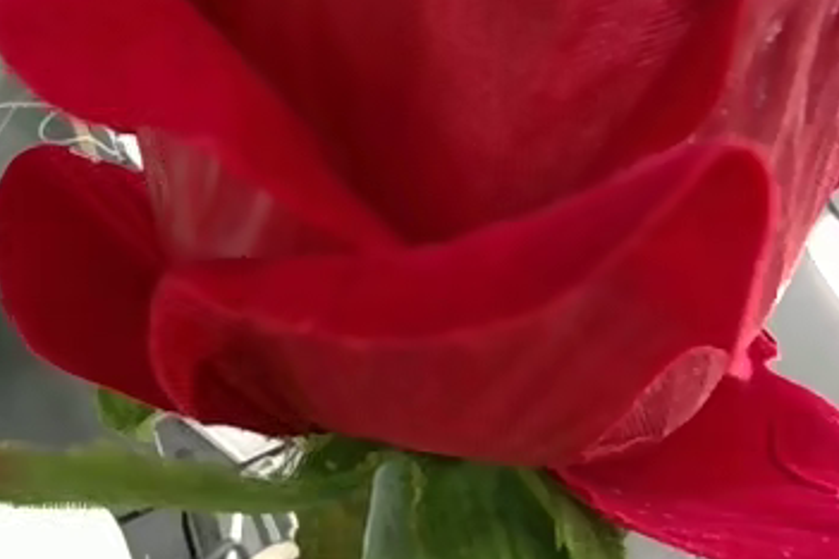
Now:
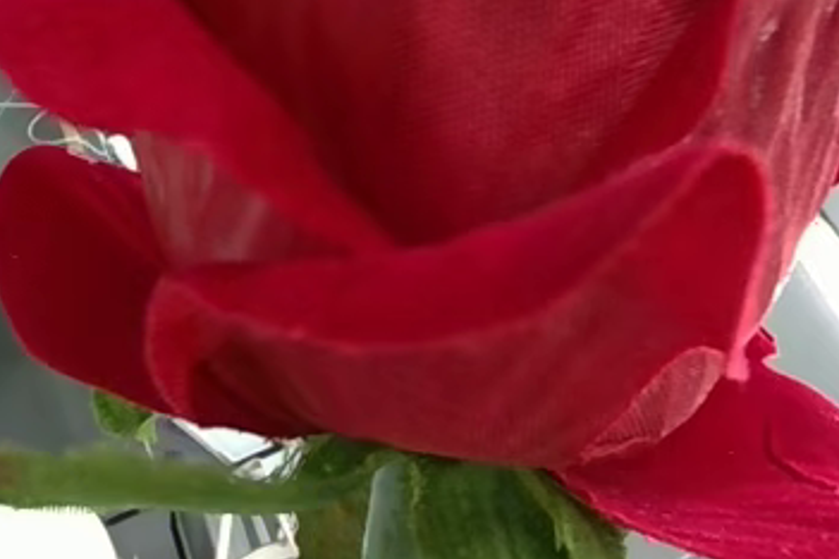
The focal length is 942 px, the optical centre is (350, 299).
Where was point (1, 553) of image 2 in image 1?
[16, 549]
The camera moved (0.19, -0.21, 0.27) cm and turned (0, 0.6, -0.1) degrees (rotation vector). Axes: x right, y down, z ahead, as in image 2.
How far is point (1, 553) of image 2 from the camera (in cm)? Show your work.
Same point in image 1: (16, 549)
Lens distortion: small
Corrected for the turn = (16, 549) rotated by (0, -0.6, 0.1) degrees = (4, 549)
Disparity in y = 549 - 553 = -4 px, too small to triangulate
Depth by eye ~ 77.7 cm
